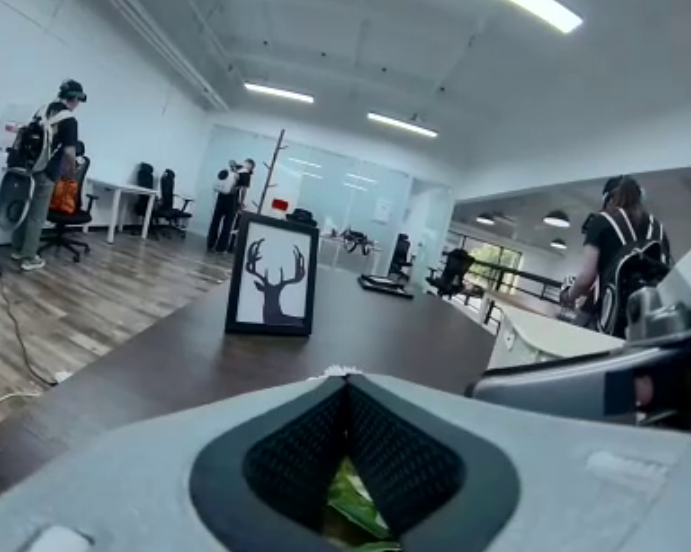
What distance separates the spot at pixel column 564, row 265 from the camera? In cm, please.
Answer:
around 435.3 cm
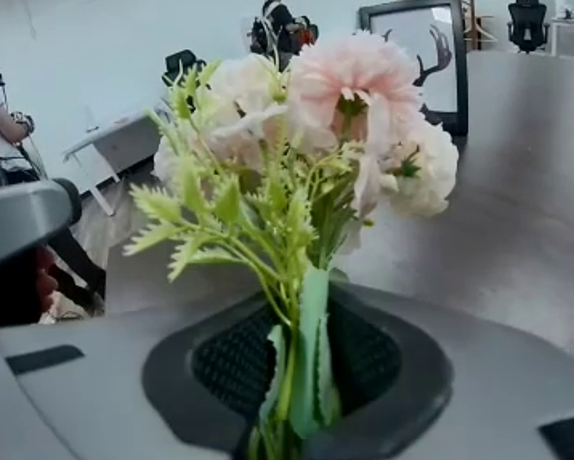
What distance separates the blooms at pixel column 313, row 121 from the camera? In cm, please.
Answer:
around 9.3 cm
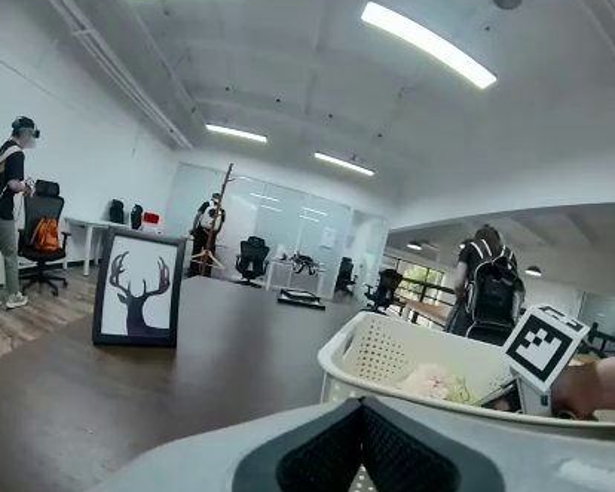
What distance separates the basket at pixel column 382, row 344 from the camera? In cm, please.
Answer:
around 33.9 cm
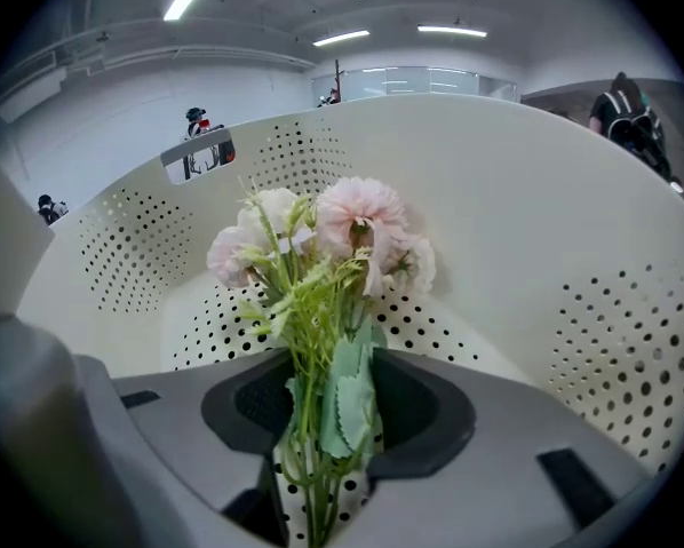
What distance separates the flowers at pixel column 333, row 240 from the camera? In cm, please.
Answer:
around 9.3 cm
